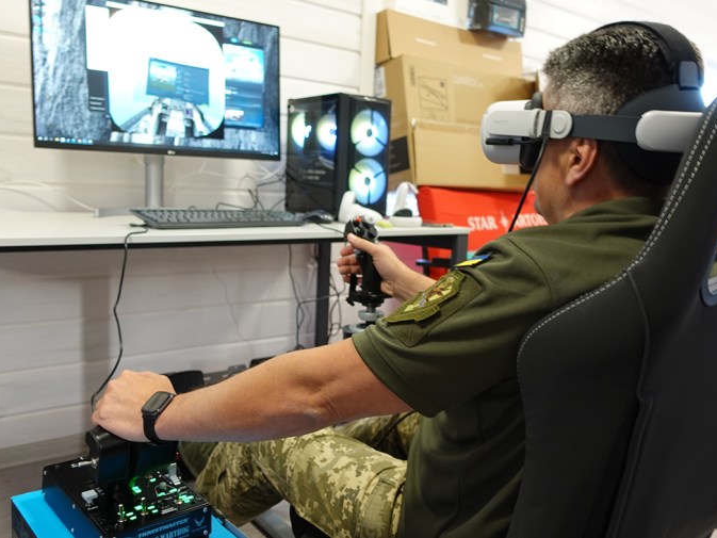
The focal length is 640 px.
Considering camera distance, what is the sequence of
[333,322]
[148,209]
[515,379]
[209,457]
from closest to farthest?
[515,379], [209,457], [148,209], [333,322]

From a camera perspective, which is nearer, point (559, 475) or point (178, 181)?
point (559, 475)

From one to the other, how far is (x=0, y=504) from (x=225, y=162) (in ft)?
4.19

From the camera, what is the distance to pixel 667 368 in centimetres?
59

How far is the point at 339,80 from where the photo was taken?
8.39 ft

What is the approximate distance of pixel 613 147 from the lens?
2.66 ft

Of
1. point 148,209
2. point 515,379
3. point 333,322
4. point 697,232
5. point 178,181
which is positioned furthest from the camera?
point 333,322

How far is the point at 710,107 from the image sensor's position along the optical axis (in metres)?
0.58

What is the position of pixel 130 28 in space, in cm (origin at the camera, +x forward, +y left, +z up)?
(175, 63, 66)

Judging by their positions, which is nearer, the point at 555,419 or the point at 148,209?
the point at 555,419

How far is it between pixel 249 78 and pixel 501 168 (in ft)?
4.32

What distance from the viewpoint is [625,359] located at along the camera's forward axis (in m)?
0.59

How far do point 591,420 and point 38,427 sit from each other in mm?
1965

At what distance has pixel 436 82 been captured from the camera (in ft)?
8.51

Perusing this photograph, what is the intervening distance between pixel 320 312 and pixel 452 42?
1.30 m

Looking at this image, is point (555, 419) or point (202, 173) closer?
point (555, 419)

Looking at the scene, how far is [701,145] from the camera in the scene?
1.85 feet

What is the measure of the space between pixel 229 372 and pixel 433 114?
129 centimetres

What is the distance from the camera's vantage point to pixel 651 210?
0.78 metres

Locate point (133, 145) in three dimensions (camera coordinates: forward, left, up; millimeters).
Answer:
(1812, 638, 351)

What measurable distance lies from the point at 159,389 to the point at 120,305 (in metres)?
1.28

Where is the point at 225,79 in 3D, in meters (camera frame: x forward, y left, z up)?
(1.95, 0.41, 0.58)

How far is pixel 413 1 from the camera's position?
2.71m
